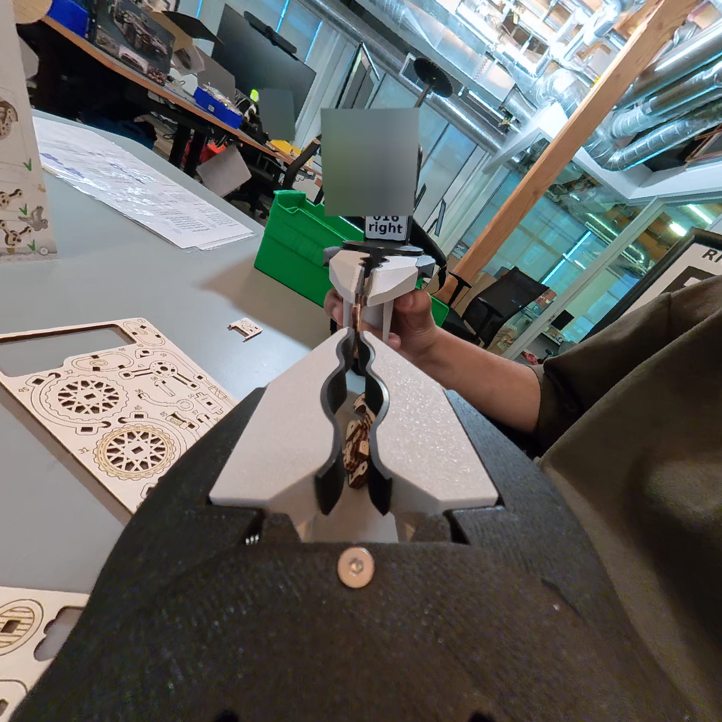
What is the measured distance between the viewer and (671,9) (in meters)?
1.893

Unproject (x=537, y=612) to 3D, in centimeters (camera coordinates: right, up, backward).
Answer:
(2.6, -3.8, -4.5)

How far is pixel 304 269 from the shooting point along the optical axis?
1.382 ft

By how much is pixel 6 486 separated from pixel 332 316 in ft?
0.704

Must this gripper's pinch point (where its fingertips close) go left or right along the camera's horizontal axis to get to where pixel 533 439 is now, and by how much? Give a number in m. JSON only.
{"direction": "right", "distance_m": 0.230}

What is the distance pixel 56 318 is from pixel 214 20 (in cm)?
729.0

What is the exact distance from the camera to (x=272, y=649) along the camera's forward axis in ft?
0.137

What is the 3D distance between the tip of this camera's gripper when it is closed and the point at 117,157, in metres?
0.555

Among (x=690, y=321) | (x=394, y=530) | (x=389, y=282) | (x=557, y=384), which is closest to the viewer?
(x=389, y=282)

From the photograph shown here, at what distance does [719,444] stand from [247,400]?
328mm

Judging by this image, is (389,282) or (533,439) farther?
(533,439)

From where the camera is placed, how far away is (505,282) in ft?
7.792

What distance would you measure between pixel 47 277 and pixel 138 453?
0.158 m

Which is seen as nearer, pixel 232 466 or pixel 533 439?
pixel 232 466

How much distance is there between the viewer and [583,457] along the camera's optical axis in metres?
0.290

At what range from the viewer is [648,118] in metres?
2.523

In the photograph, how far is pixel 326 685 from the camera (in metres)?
0.039

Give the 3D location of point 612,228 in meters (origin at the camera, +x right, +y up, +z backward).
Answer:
(3.606, 1.899, -4.339)

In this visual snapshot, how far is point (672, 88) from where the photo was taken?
204.3 cm

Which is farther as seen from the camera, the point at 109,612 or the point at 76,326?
the point at 76,326

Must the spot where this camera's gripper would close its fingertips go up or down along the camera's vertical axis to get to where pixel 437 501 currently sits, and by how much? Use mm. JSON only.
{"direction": "down", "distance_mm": 44}

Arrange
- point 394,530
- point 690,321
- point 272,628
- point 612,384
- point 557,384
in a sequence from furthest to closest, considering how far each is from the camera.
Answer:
point 557,384, point 612,384, point 690,321, point 394,530, point 272,628

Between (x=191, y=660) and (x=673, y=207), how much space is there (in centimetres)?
473.3

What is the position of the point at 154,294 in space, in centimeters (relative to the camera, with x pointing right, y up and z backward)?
(-17.8, 5.7, -26.1)

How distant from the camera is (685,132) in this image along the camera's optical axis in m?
2.442

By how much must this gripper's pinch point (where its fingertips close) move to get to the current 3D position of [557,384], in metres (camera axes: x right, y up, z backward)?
(0.254, -0.045, -0.239)

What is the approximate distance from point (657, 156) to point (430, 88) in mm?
2540
